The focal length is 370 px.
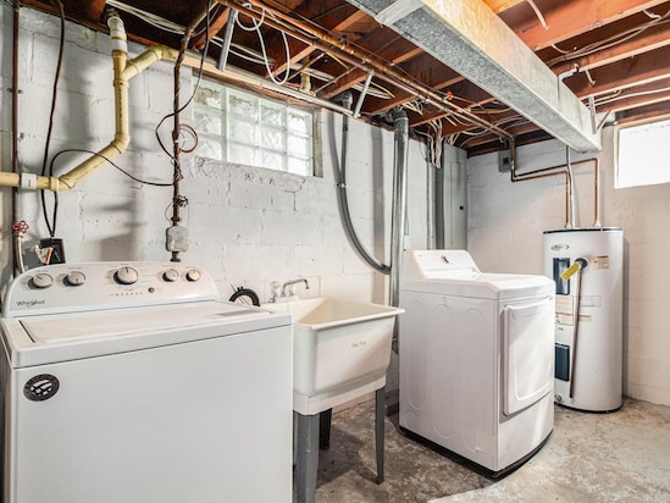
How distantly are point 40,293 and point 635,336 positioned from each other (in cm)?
353

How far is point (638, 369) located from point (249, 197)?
304cm

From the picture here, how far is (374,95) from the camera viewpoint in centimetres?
249

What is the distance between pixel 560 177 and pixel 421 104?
4.52 feet

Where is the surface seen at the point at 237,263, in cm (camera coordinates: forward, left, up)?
(205, 54, -6)

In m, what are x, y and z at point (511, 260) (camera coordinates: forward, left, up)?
(3.24, -1.61, -0.08)

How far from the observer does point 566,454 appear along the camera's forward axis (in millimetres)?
1989

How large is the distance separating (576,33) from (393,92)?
41.7 inches

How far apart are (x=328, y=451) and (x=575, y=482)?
4.18ft

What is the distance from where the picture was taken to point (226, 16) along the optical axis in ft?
5.34

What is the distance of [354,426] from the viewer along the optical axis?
2.37 metres

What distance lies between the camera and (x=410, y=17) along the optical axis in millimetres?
1289

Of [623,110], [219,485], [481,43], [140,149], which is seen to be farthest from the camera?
[623,110]

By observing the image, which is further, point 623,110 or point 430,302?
point 623,110

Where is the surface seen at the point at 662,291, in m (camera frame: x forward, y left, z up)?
(2.51, -2.35, -0.29)

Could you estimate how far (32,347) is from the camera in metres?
0.85

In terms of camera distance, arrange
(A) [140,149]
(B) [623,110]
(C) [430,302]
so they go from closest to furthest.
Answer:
(A) [140,149], (C) [430,302], (B) [623,110]

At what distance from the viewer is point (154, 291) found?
4.67ft

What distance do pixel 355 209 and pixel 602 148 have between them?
1978 mm

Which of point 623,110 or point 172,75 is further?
point 623,110

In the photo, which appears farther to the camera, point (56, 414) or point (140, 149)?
point (140, 149)

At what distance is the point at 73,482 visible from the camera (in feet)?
2.93

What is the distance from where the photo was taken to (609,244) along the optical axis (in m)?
2.44
